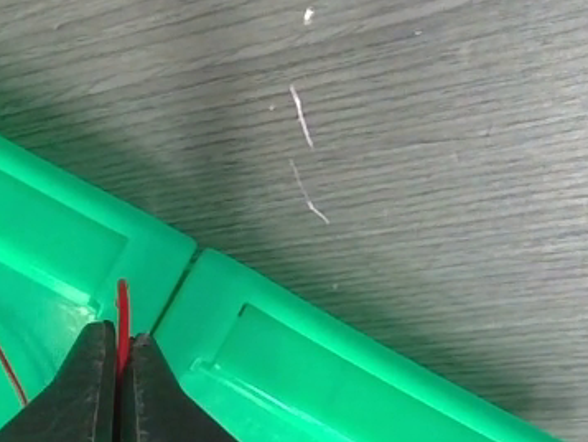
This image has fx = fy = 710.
(1) Tell which is farther away: the spot at pixel (313, 296) or the spot at pixel (104, 310).
Solution: spot at pixel (313, 296)
(2) Tell which is farther away: the spot at pixel (149, 314) or the spot at pixel (83, 60).
Solution: spot at pixel (83, 60)
(3) Would the spot at pixel (298, 66) be more than 7.8 centimeters from the camera in this shot?
Solution: yes
(4) So how far away from us is the spot at pixel (415, 287) in this picture? Answer in cm. Leave out the unit.
Solution: 20.7
